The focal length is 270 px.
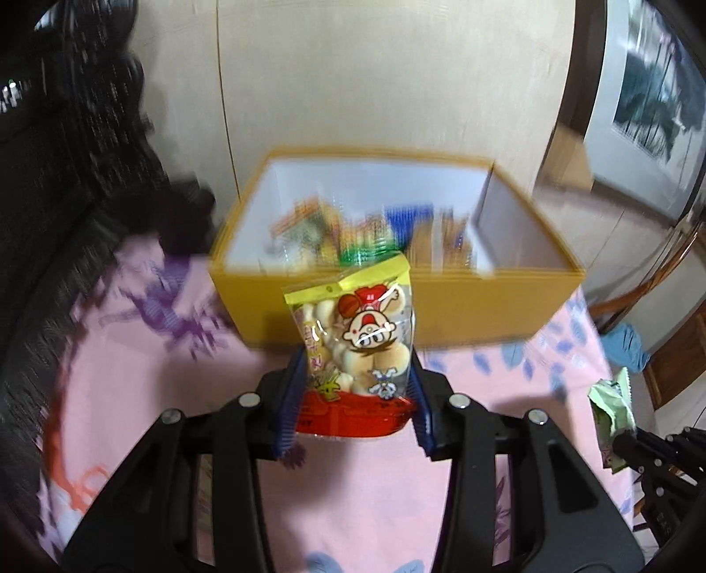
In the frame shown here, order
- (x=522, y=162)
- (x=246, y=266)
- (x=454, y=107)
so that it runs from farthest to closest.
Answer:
(x=522, y=162), (x=454, y=107), (x=246, y=266)

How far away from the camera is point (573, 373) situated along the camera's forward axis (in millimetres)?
235

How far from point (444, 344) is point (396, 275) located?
0.177 metres

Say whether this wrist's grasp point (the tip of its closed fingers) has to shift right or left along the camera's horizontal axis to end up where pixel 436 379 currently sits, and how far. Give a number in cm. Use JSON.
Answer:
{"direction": "right", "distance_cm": 3.1}

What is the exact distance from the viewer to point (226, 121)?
287 millimetres

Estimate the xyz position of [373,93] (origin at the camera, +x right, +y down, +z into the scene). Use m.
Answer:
(0.026, -0.228, 0.273)

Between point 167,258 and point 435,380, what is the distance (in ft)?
1.335

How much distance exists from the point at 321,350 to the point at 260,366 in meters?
0.174

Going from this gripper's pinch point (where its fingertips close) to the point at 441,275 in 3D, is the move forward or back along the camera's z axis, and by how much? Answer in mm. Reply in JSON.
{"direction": "forward", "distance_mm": 46}

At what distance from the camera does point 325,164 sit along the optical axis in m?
0.339

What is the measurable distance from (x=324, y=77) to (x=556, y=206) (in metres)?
0.442

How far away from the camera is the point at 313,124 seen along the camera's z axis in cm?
30.3

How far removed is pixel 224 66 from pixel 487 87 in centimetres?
33.5

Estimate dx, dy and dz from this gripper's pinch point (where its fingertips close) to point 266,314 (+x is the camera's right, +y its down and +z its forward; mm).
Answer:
(-67, -8, 74)

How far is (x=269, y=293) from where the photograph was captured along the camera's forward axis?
185 mm

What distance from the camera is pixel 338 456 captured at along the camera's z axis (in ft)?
0.632

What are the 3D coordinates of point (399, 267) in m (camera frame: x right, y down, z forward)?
(0.019, -0.005, 0.109)

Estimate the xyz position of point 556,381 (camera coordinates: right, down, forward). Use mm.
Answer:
(237, 118, 233)

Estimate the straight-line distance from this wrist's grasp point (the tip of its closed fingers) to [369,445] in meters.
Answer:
0.128

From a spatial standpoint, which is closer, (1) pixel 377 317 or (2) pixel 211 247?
(1) pixel 377 317

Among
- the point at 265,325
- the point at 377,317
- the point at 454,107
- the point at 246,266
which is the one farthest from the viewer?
the point at 454,107

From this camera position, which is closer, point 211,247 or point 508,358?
point 508,358

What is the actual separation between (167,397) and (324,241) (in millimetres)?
234

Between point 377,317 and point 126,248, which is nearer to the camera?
point 377,317

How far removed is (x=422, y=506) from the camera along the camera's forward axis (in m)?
0.160

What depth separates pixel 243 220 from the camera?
0.237 meters

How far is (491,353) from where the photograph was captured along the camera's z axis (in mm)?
264
